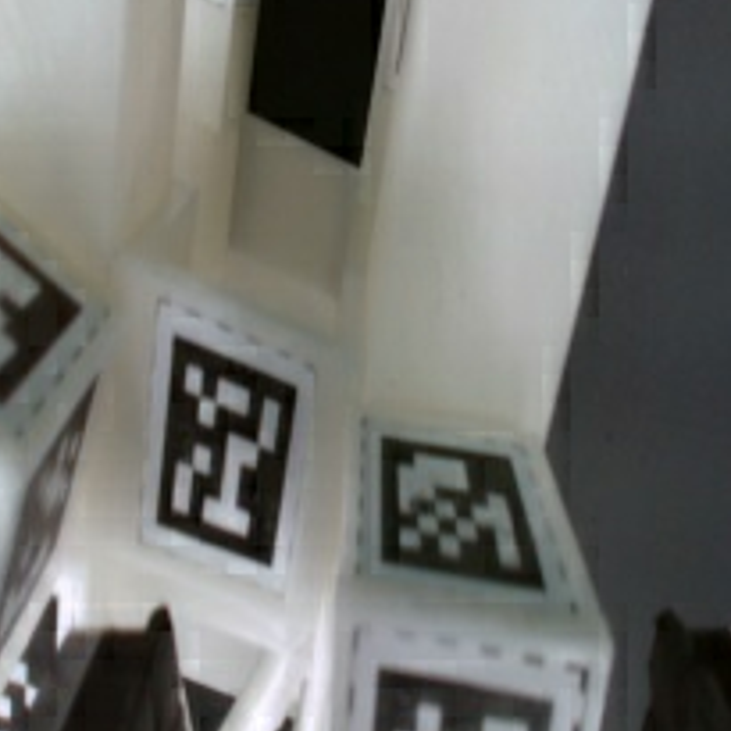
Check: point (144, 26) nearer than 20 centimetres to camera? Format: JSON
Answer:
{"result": true}
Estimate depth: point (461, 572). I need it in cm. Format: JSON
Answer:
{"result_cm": 6.7}
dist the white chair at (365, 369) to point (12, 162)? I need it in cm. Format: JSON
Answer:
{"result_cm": 5.4}
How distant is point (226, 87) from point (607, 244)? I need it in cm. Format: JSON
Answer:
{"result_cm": 12.6}
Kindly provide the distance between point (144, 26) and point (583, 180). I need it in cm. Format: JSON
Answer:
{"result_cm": 6.7}
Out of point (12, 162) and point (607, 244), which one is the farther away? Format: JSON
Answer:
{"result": "point (607, 244)"}
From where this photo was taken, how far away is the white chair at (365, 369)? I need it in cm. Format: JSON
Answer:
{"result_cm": 9.0}
